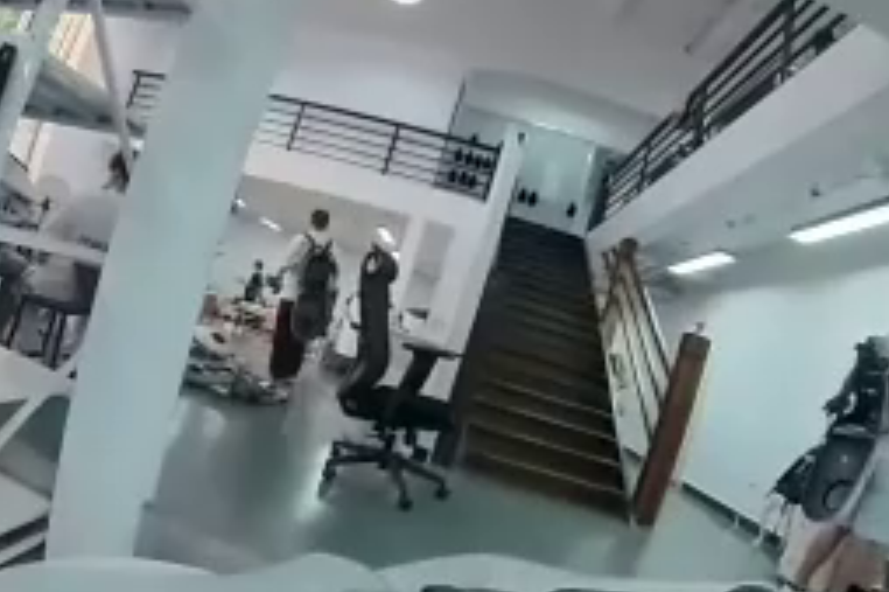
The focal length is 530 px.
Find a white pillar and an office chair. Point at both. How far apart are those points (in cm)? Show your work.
White pillar: at (208, 225), depth ≈ 144.4 cm
Office chair: at (397, 418), depth ≈ 241.5 cm
Offset across the image ≈ 86.7 cm
Depth offset = 241.5 - 144.4 = 97.1 cm
Distance = √(offset across the image² + depth offset²) = √(86.7² + 97.1²) = 130.2 cm
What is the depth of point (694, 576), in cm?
227.7
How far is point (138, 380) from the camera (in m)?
1.398
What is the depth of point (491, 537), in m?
2.179
